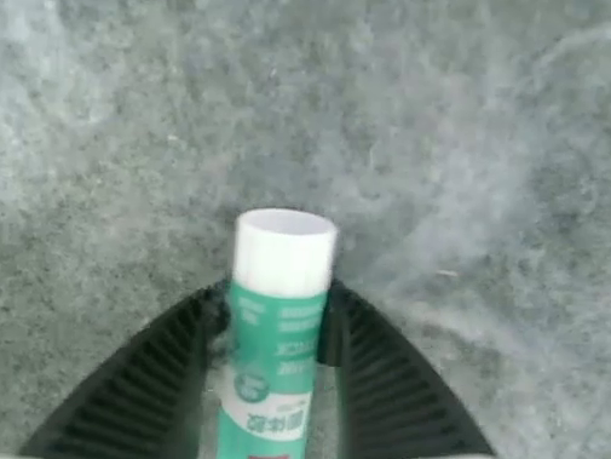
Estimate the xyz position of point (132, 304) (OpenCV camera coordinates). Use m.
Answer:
(-0.039, 0.017, 0.123)

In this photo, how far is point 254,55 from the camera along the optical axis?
0.109 meters

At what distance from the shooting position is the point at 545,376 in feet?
0.420

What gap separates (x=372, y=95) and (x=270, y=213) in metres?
0.032

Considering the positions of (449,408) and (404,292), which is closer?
(449,408)

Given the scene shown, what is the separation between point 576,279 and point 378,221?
4.6 cm

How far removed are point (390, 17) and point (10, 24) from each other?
0.075 m

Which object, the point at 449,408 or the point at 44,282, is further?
the point at 44,282

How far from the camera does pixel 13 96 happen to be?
11.0 cm

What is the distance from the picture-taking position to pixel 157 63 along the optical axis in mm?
109

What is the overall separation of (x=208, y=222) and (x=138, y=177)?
18mm

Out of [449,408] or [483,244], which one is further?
[483,244]

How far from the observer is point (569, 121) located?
0.113m

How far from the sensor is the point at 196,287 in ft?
0.400

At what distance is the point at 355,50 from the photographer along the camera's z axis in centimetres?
10.9

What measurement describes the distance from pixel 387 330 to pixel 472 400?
0.121 ft

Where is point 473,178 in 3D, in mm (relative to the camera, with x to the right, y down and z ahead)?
(36, -11, 116)

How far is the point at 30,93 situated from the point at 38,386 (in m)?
0.067

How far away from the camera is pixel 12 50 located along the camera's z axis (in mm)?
108

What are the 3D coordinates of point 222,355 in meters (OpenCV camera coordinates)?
(-0.018, 0.027, 0.118)

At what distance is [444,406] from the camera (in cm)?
9.3
